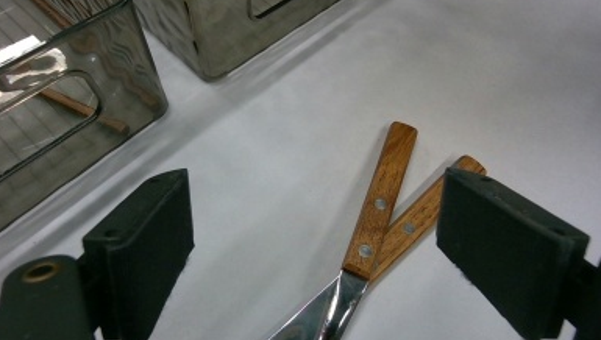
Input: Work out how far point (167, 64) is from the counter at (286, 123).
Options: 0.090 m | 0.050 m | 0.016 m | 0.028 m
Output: 0.090 m
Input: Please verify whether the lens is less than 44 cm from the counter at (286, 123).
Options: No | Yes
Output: Yes
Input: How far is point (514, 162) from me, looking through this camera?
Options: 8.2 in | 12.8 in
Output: 8.2 in
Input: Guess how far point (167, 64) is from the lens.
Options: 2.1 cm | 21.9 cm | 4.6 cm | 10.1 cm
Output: 21.9 cm
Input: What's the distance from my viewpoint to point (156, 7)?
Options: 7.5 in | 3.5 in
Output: 7.5 in
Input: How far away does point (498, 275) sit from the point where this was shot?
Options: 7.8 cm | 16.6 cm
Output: 7.8 cm
